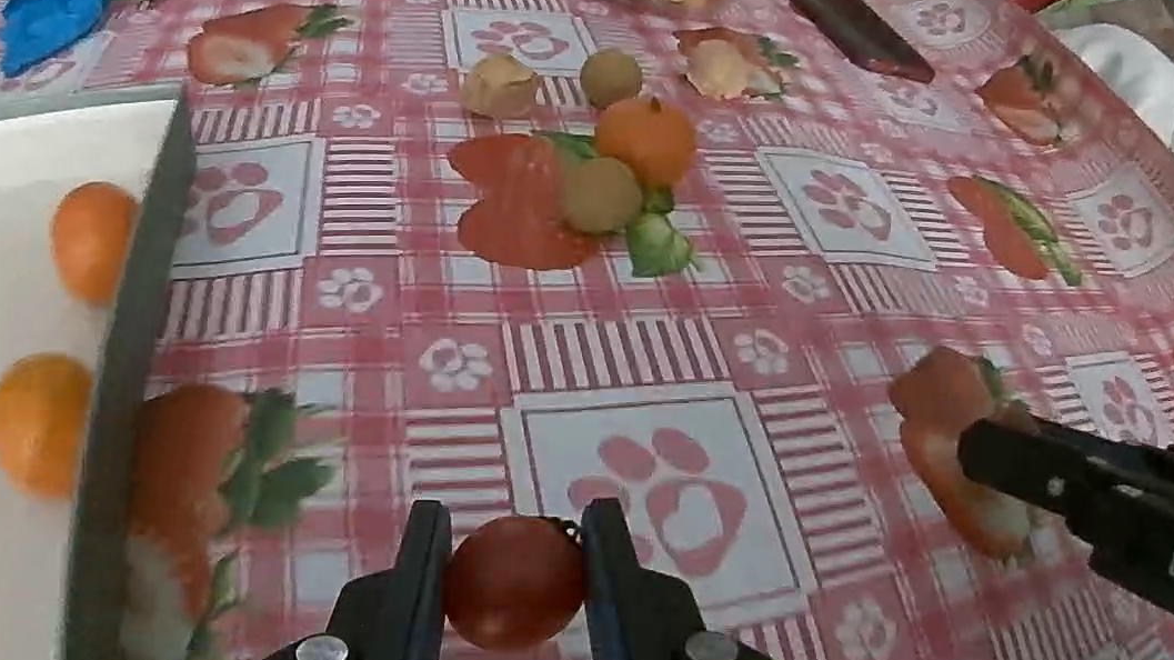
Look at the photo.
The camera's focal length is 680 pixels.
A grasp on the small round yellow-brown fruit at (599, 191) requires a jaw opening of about one inch.
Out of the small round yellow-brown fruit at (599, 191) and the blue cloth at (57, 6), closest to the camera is the small round yellow-brown fruit.
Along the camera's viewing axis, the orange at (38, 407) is five inches out.
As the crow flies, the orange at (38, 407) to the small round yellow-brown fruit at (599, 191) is seven inches.
